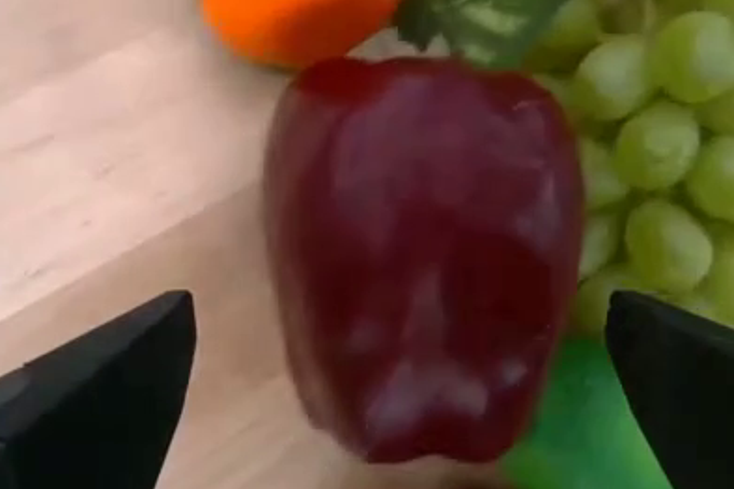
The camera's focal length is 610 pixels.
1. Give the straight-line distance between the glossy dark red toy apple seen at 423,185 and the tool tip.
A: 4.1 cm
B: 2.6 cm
B
